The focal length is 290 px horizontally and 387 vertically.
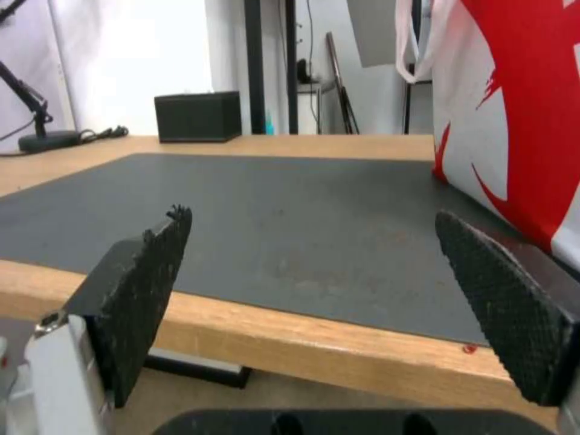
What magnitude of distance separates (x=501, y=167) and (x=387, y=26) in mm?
1594

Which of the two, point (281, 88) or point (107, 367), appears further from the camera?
point (281, 88)

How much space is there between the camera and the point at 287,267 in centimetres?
28.4

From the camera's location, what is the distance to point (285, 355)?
22.4 cm

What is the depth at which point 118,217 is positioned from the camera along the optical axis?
40.5cm

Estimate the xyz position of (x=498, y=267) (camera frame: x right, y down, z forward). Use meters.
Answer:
(0.064, 0.012, 0.091)

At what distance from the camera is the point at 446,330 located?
21.0 centimetres

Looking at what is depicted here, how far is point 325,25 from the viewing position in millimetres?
2766

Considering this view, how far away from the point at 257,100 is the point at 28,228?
717 millimetres

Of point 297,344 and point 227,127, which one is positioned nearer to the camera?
point 297,344

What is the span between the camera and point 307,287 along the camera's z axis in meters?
0.26

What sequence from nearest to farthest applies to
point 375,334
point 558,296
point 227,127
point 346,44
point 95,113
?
point 558,296 → point 375,334 → point 227,127 → point 95,113 → point 346,44

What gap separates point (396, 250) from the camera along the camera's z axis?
295mm

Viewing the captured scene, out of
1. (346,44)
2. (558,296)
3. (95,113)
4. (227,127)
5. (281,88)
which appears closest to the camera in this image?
(558,296)

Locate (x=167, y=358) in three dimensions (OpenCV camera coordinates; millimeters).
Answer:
(-515, 448, 1228)

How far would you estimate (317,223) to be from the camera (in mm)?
352

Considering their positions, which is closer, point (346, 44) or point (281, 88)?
point (281, 88)

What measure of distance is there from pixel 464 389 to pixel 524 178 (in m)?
0.15

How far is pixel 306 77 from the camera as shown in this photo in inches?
84.06

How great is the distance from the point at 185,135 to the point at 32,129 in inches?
26.77

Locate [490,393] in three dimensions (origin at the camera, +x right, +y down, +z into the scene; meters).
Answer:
(0.130, 0.087, 0.192)

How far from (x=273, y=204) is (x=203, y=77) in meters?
0.61

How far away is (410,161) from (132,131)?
88.7 cm
